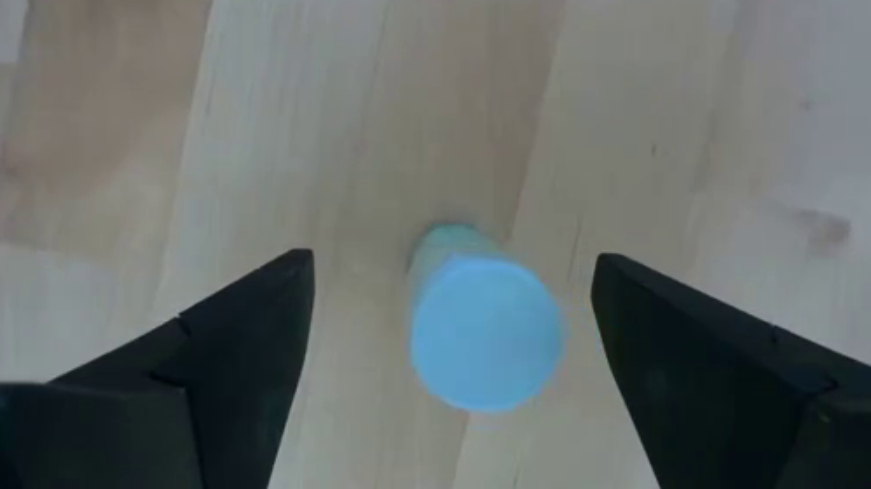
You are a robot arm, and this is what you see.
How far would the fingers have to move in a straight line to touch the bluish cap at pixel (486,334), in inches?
approximately 0.7 inches
